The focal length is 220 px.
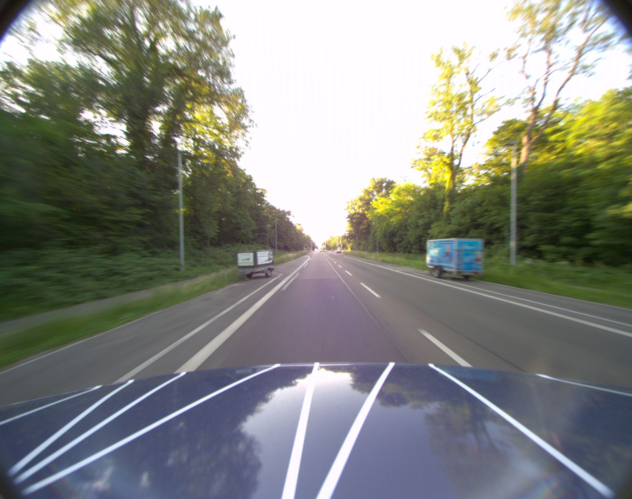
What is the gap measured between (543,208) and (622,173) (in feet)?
11.3

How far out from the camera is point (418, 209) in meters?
29.5

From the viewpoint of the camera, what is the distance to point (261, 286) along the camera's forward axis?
10480 mm

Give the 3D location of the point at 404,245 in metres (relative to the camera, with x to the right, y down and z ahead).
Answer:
(13.17, -0.97, 33.41)

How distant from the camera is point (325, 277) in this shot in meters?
12.9

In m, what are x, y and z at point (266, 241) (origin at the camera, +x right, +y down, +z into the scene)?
(-10.91, -2.35, 48.02)

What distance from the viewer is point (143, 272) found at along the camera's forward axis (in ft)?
38.2

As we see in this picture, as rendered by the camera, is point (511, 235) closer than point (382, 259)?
Yes

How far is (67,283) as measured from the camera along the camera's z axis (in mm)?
7842

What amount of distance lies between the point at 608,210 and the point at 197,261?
25.7 meters

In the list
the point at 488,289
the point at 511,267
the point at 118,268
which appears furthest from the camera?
the point at 511,267

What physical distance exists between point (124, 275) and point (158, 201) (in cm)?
667

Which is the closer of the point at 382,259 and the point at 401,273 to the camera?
the point at 401,273

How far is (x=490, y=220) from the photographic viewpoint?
18.8 metres

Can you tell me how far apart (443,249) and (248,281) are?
34.8ft

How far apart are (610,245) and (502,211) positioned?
22.2 ft

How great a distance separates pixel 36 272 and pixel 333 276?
11785 millimetres

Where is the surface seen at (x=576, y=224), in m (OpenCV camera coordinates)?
(15.29, -1.64, 13.08)

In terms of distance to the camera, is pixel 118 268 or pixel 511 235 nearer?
pixel 118 268

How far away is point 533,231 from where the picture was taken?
50.2ft

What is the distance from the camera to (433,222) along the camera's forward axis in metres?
26.7

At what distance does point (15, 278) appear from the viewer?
701cm

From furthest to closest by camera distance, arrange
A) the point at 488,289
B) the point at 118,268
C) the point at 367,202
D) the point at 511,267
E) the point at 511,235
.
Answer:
the point at 367,202 → the point at 511,235 → the point at 511,267 → the point at 118,268 → the point at 488,289
